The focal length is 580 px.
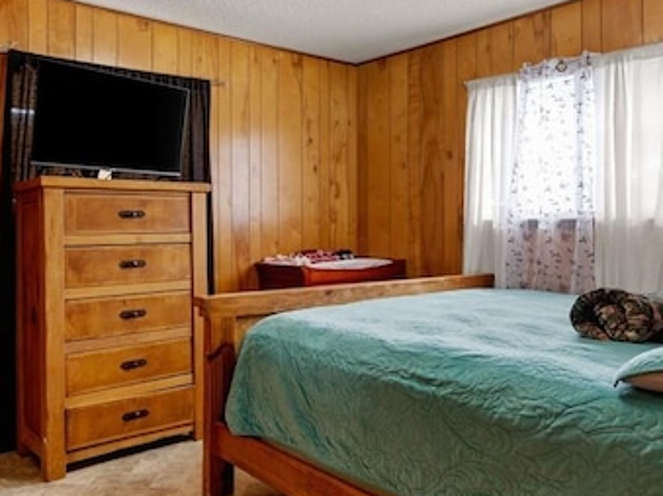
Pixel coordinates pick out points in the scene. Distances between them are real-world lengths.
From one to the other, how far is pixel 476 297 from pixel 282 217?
1.53 m

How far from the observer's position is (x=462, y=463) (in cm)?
145

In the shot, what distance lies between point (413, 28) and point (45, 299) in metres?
2.62

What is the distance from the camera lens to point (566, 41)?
10.7 ft

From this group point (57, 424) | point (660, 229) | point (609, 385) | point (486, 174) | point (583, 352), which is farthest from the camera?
point (486, 174)

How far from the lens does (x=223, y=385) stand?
7.28 ft

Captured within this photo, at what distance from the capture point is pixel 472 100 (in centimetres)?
361

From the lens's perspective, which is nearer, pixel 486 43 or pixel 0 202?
pixel 0 202

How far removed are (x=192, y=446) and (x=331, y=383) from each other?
4.44ft

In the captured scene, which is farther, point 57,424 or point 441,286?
point 441,286

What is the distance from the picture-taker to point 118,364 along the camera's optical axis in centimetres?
260

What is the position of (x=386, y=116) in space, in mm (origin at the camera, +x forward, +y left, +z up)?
(4177, -369, 942)

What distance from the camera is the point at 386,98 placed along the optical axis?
13.7ft

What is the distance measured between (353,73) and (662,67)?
204cm

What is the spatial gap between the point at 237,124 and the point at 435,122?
129 cm

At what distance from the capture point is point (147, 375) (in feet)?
8.89

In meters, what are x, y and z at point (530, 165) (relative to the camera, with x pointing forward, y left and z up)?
(3.39, -1.08, 0.47)

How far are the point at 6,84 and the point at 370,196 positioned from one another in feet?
8.35

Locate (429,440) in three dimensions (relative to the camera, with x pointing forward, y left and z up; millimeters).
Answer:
(1522, -233, -477)

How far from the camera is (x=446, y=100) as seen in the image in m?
3.82

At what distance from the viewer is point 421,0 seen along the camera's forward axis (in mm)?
3129

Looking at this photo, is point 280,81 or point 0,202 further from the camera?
point 280,81

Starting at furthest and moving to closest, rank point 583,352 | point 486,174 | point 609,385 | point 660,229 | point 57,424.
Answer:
point 486,174
point 660,229
point 57,424
point 583,352
point 609,385
